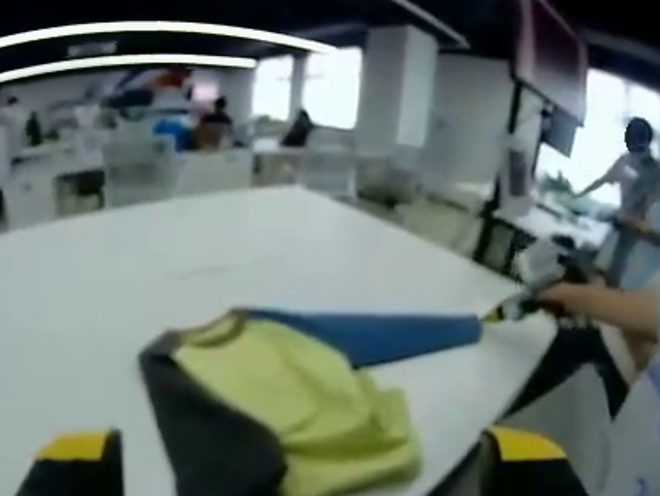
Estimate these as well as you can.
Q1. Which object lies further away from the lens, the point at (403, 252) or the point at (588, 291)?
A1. The point at (403, 252)

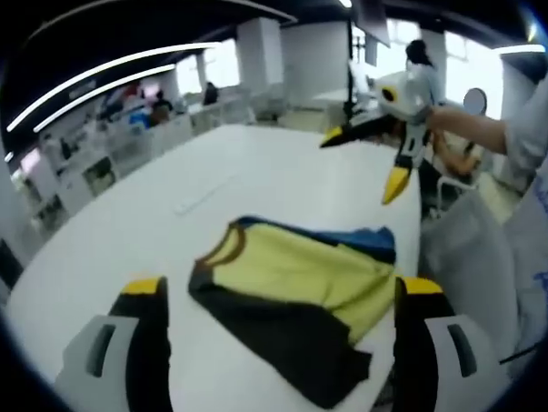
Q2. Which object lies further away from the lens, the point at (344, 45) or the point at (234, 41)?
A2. The point at (234, 41)

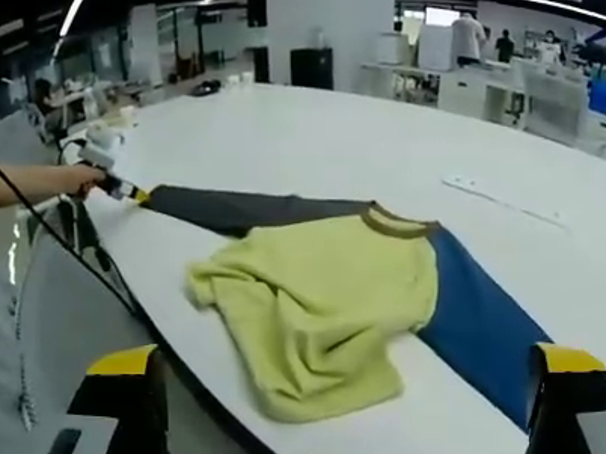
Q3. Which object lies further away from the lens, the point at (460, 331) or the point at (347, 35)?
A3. The point at (347, 35)

